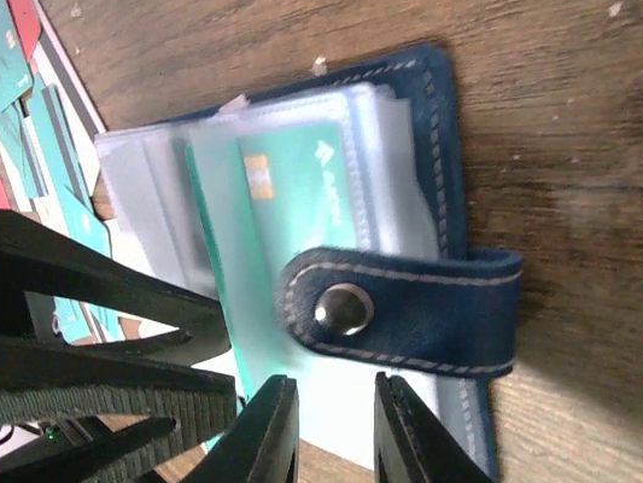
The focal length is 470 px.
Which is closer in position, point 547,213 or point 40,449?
point 547,213

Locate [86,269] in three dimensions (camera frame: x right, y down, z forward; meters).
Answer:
(-0.066, 0.008, 0.133)

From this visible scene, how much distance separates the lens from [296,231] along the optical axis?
0.368ft

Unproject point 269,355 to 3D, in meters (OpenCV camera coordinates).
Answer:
(-0.015, 0.032, 0.133)

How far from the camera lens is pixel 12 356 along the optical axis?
99 mm

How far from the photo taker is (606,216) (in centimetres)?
7.7

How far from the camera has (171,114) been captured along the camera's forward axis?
0.534ft

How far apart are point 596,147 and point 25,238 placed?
0.464 ft

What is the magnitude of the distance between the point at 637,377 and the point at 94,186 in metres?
0.235

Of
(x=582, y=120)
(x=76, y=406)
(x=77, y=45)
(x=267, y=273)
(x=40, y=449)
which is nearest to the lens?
(x=582, y=120)

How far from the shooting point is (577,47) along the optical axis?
0.236ft

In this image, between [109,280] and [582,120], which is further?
[109,280]

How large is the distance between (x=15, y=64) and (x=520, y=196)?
0.286m

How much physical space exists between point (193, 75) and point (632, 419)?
0.469 feet

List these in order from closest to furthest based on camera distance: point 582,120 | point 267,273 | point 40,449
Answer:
point 582,120
point 267,273
point 40,449

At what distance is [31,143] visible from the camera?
28.4cm

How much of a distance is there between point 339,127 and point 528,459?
8.3cm

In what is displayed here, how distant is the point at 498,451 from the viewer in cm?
10.8

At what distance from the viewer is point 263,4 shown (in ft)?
0.382

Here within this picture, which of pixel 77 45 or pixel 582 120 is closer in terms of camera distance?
pixel 582 120

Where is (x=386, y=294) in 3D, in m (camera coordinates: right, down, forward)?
(0.011, 0.009, 0.083)

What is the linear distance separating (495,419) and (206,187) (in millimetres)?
93

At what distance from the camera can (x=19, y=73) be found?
259mm
